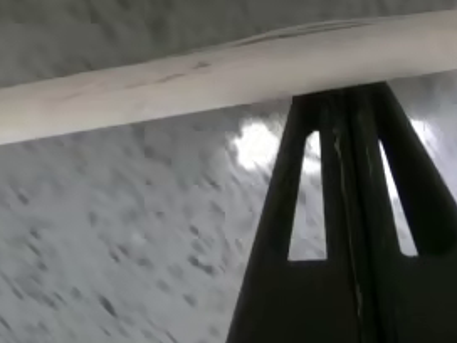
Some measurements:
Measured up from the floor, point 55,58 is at 0.000 m.
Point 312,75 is 0.045 m above the floor.
